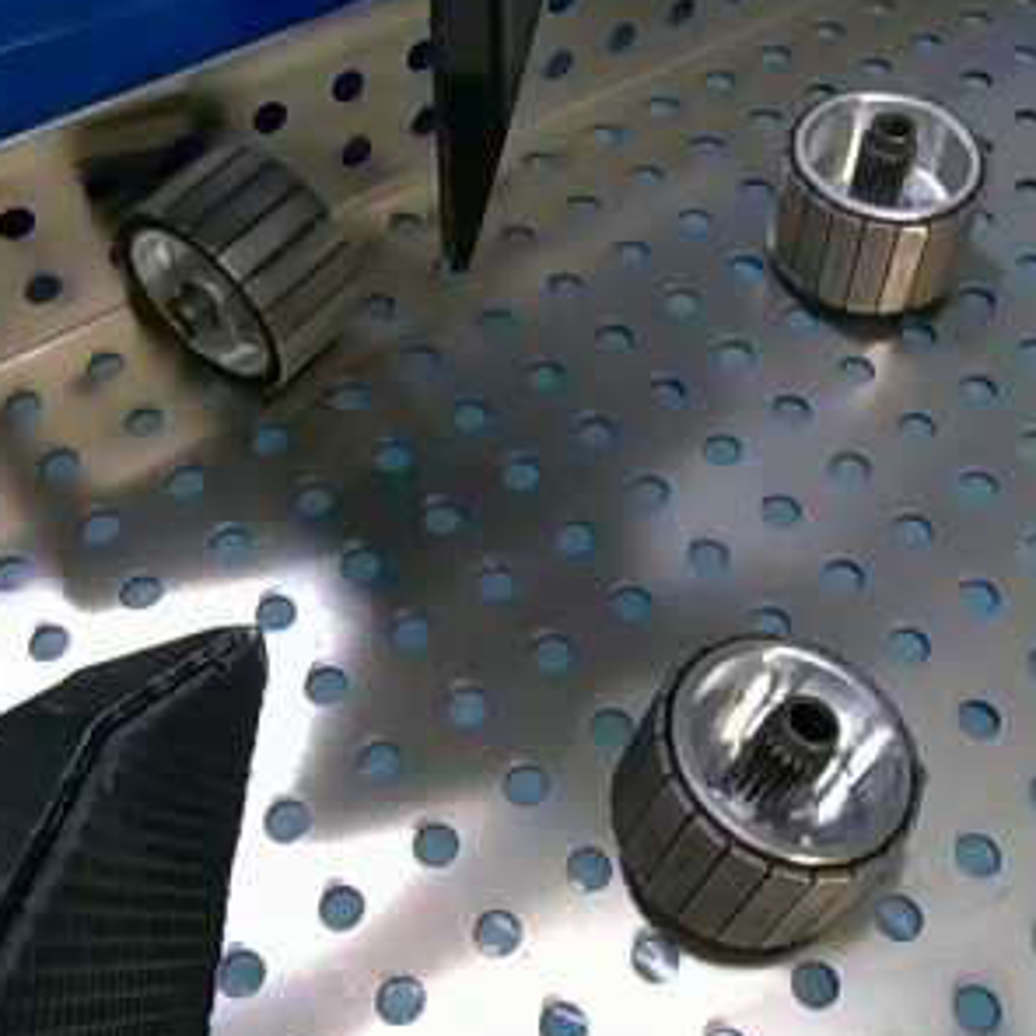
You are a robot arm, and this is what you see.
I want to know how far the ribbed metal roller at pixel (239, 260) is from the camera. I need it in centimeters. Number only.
20.9
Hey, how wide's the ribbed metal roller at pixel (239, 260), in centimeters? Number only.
3.4
